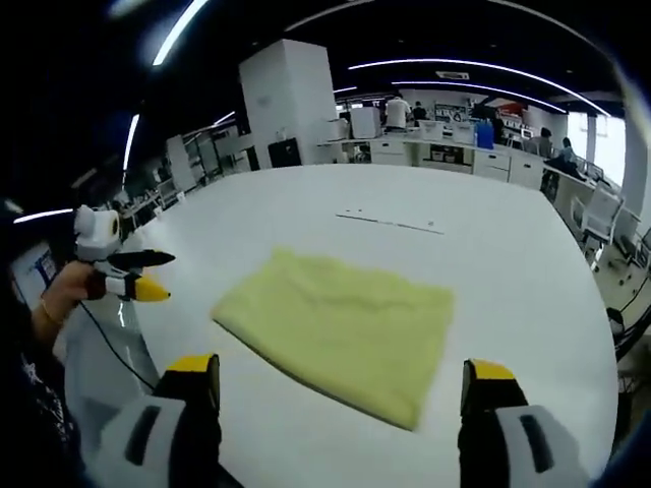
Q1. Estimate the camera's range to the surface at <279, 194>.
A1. about 2.8 ft

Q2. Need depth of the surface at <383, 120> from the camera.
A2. about 12.8 ft

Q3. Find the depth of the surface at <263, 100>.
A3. about 7.6 ft

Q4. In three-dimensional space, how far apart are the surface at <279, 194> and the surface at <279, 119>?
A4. about 7.7 ft

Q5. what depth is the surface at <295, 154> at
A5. about 8.4 ft

